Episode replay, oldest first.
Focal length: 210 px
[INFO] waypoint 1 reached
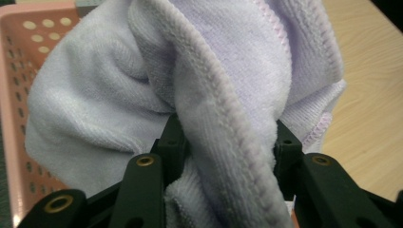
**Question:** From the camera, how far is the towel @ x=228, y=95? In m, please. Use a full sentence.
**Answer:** The towel @ x=228, y=95 lies at roughly 0.064 m from the camera.

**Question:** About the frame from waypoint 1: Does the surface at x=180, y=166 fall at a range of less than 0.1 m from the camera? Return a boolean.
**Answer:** true

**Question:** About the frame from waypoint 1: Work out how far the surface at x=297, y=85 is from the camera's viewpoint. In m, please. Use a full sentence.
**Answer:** The range from the camera to the surface at x=297, y=85 is 0.088 m.

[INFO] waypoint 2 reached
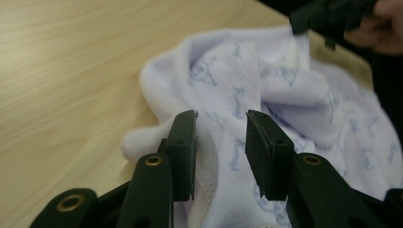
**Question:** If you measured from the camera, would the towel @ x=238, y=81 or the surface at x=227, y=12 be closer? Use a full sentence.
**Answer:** Between the surface at x=227, y=12 and the towel @ x=238, y=81, the nearer to the camera turns out to be the towel @ x=238, y=81.

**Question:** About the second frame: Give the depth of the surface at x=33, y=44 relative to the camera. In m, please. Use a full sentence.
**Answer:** The camera is separated from the surface at x=33, y=44 by 0.189 m.

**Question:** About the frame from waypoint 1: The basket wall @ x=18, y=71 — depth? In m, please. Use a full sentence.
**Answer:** From the lens, the basket wall @ x=18, y=71 is about 0.186 m away.

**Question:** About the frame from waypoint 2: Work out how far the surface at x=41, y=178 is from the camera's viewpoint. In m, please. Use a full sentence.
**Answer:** Along the camera's viewing axis, the surface at x=41, y=178 is 0.126 m out.

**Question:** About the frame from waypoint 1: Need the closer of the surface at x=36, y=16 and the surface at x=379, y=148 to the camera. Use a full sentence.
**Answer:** When the surface at x=36, y=16 and the surface at x=379, y=148 are compared by distance to the camera, the closer is the surface at x=36, y=16.

